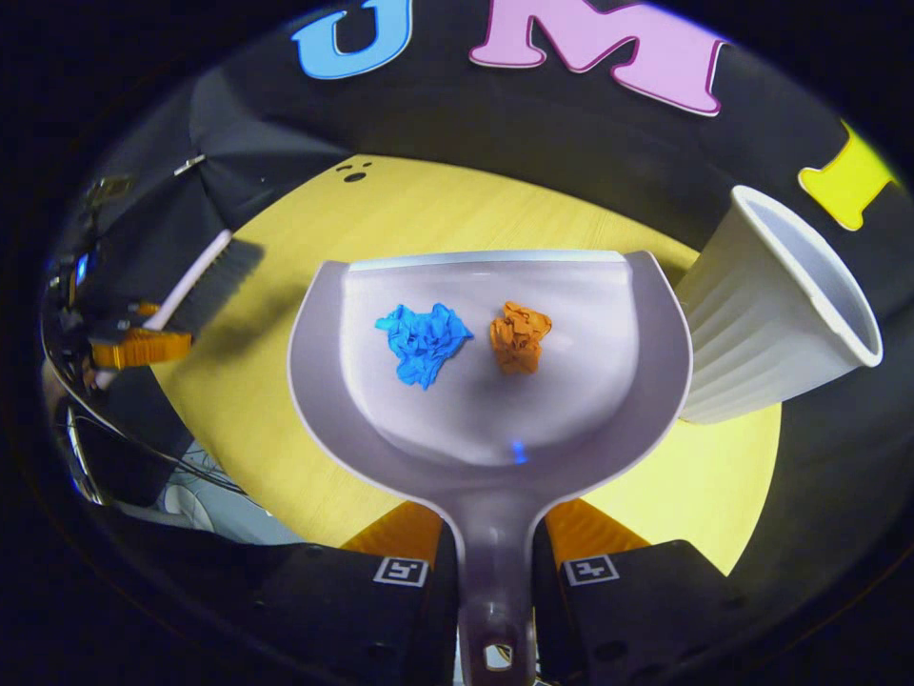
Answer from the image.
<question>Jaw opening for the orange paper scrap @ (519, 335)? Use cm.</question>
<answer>About 3.0 cm, judging by the image.</answer>
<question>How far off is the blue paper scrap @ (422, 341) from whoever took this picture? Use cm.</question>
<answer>About 16.2 cm from the camera.</answer>
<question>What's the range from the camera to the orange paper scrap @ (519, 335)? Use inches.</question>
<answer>Roughly 6.3 in.</answer>
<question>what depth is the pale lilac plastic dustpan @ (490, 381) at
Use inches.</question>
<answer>It's about 6.1 in away.</answer>
